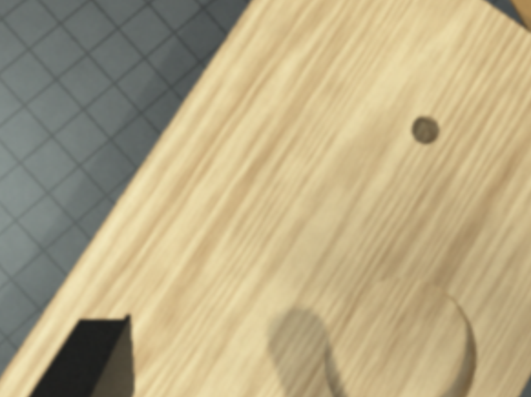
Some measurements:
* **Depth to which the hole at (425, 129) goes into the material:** 1 cm
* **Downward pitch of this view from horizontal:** 82°
